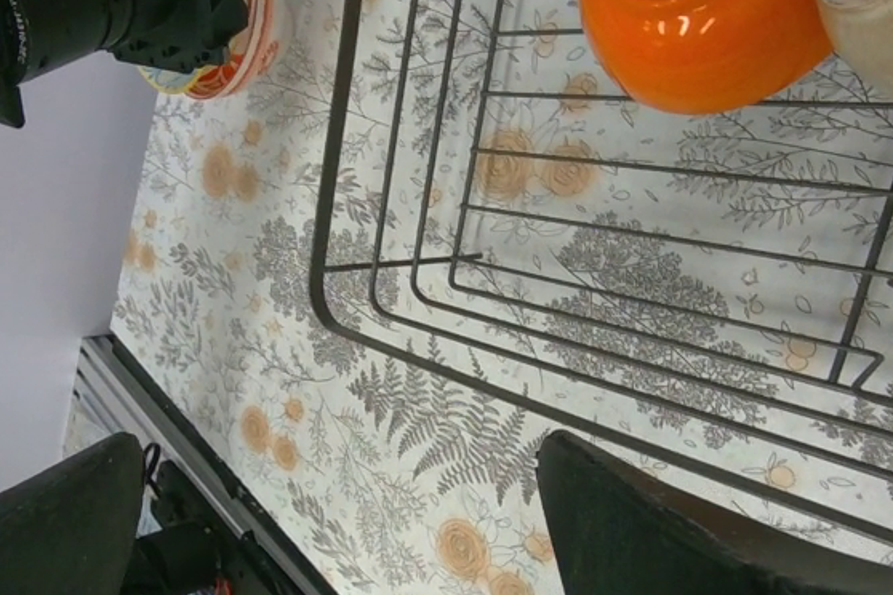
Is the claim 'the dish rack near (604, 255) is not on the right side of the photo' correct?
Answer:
no
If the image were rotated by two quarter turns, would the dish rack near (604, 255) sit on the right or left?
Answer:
left
